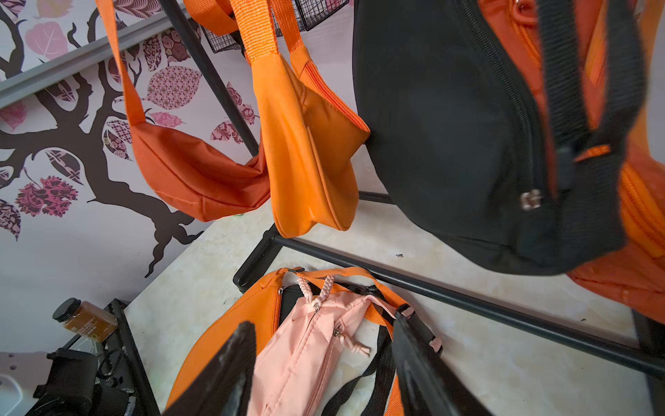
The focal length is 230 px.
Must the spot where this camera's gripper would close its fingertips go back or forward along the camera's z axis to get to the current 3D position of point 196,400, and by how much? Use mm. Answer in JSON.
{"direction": "back", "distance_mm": 36}

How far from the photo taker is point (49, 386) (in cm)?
28.3

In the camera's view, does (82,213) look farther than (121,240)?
No

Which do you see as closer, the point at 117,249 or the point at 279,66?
the point at 279,66

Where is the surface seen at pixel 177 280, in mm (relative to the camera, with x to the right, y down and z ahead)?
(-368, 188, 585)

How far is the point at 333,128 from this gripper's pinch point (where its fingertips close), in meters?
0.163

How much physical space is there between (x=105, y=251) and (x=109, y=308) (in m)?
0.136

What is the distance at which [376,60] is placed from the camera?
0.250 meters

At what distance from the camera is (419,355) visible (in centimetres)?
7.1

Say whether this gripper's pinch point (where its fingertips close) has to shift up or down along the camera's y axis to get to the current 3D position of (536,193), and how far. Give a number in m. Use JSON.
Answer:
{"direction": "up", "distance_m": 0.055}

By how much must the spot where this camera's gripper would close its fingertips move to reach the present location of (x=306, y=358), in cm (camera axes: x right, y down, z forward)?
(-2.2, 13.4, 19.6)

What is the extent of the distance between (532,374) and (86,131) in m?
0.864

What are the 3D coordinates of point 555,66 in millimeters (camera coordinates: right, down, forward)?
(129, -69, 129)

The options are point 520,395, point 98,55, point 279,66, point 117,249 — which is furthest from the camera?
point 117,249

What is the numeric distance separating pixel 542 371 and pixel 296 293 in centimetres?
34.2

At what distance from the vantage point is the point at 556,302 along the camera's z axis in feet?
1.001

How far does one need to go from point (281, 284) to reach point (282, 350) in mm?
137

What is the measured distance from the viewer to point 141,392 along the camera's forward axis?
40.4 cm

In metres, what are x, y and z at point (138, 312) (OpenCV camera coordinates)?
(-0.439, 0.249, 0.550)

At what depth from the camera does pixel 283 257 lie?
1.702 feet

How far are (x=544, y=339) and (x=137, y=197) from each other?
83.7 centimetres

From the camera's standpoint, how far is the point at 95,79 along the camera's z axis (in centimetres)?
50.2

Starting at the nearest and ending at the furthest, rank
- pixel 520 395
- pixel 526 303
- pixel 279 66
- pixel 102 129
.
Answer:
pixel 279 66, pixel 520 395, pixel 526 303, pixel 102 129

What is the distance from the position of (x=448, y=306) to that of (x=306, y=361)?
0.712ft

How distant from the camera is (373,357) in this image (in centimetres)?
33.1

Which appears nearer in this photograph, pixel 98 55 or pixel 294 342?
pixel 294 342

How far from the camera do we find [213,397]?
0.061 meters
